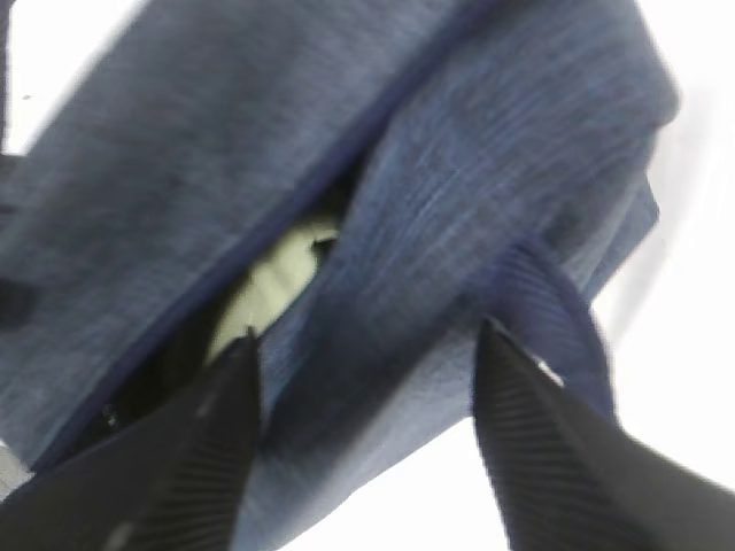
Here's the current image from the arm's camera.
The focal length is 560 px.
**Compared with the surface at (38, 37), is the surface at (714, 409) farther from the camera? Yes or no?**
no

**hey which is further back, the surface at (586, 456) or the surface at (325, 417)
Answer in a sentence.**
In terms of distance to the camera, between the surface at (586, 456) and the surface at (325, 417) the larger belongs to the surface at (325, 417).

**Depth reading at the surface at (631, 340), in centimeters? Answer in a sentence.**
Relative to the camera, the surface at (631, 340) sits at a depth of 28.0 centimeters.

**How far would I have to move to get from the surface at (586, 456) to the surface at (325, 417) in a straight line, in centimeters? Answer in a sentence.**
The distance from the surface at (586, 456) to the surface at (325, 417) is 6.5 centimeters.

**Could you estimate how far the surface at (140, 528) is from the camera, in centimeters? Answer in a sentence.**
The picture puts the surface at (140, 528) at a depth of 6.0 centimeters.

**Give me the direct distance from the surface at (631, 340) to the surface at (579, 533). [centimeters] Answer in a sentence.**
The vector from the surface at (631, 340) to the surface at (579, 533) has a length of 23.5 centimeters.

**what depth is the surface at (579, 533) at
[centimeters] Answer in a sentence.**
The depth of the surface at (579, 533) is 6.9 centimeters.

